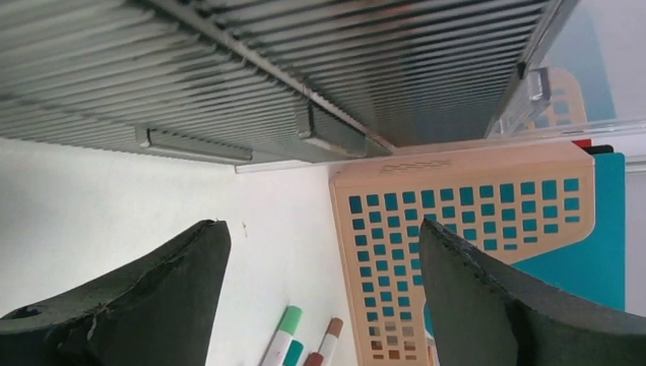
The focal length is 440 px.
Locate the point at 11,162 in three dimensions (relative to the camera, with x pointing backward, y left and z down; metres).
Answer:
(-0.147, 0.104, -0.007)

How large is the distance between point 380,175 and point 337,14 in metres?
0.435

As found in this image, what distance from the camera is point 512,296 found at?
3.23 inches

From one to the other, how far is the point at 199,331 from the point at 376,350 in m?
0.484

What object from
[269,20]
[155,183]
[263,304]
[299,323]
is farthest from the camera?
[299,323]

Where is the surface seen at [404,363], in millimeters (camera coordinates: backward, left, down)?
(-556, -103, 226)

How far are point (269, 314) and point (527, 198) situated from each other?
11.66 inches

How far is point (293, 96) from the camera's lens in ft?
0.376

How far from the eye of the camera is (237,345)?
27.9cm

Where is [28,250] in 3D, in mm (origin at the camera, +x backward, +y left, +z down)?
(-150, 100, 23)

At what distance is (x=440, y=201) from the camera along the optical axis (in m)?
0.484

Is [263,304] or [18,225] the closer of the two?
[18,225]

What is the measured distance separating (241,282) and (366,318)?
0.300 metres

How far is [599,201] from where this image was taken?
457 mm

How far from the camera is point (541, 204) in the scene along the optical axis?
0.455 m

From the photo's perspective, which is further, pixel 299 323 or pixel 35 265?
pixel 299 323

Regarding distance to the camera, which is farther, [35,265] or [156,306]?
[35,265]

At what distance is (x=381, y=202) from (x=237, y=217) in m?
0.242

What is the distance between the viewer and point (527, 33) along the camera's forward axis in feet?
0.275

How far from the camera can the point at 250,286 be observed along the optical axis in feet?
0.991

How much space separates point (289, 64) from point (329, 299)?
40.9cm

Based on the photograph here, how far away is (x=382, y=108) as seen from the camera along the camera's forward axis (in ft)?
0.447

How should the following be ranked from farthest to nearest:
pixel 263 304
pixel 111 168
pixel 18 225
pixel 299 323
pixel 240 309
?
pixel 299 323 → pixel 263 304 → pixel 240 309 → pixel 111 168 → pixel 18 225
